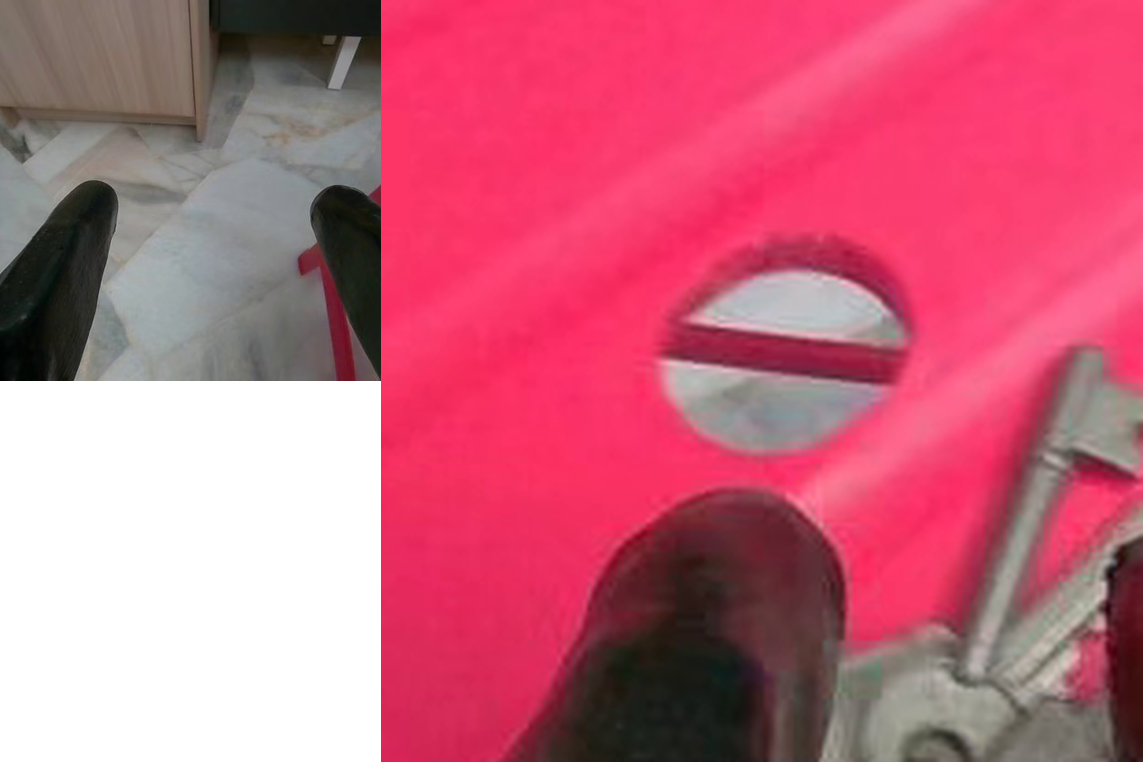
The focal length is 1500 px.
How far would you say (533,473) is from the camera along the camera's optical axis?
182 millimetres

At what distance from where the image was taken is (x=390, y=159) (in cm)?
20.5

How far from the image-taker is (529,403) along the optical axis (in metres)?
0.187

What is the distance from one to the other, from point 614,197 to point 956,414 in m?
0.055

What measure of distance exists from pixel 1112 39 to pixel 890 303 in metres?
0.053

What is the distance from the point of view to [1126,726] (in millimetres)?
95

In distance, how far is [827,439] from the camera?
181 millimetres

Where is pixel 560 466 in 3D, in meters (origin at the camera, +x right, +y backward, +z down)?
(-0.025, -0.182, 0.011)

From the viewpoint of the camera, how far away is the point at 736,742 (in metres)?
0.066

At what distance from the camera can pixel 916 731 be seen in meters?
0.159

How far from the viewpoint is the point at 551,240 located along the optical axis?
19.8 centimetres

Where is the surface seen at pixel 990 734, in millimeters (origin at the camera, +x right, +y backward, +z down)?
(25, -158, 39)

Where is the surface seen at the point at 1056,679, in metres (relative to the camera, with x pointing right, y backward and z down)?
(0.033, -0.163, 0.034)

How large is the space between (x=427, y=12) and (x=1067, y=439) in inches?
4.33

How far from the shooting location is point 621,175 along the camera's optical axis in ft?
0.664

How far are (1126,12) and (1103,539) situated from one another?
0.081m

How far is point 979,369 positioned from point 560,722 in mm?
125
